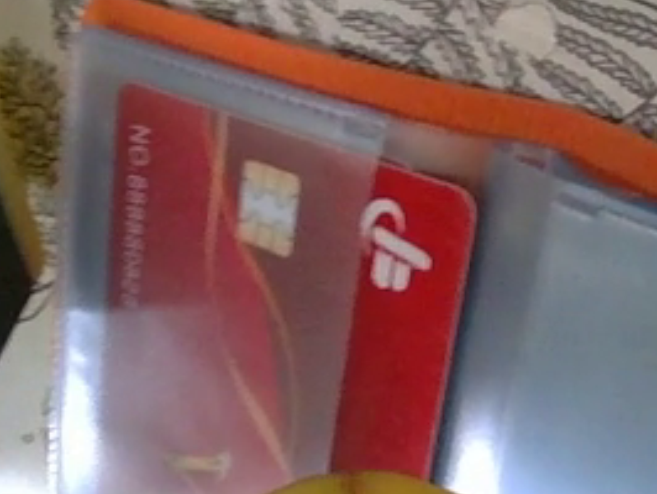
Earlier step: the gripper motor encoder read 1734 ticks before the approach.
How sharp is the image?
Slightly blurry and grainy

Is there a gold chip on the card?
Yes, the card has a gold chip.

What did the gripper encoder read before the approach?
1734 ticks

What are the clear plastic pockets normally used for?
Holding and protecting cards

Which has the larger distance to the camera, pixel (1,280) or the card holder located at (537,154)?
pixel (1,280)

